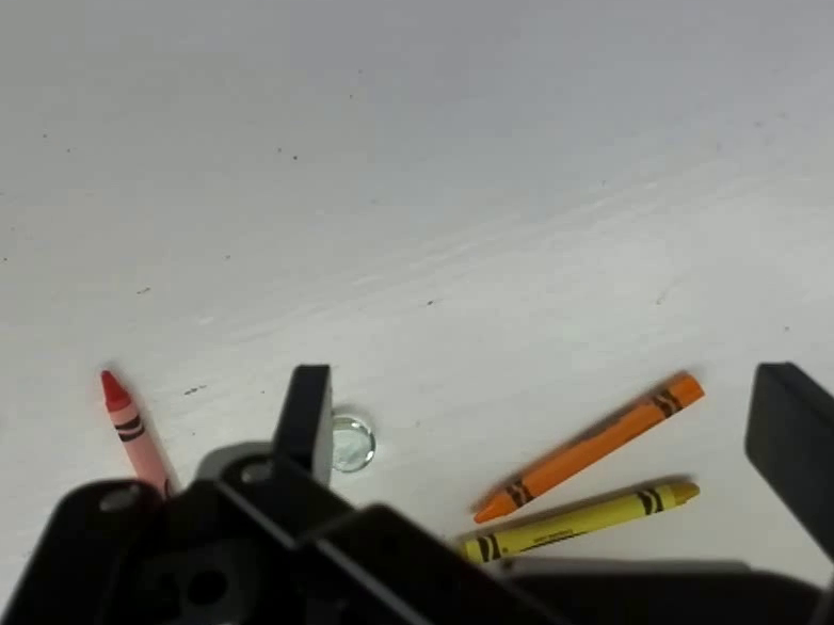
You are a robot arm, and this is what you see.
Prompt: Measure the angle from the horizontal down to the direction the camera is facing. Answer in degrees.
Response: 71

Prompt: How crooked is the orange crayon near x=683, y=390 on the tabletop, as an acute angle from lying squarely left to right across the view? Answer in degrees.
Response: 34

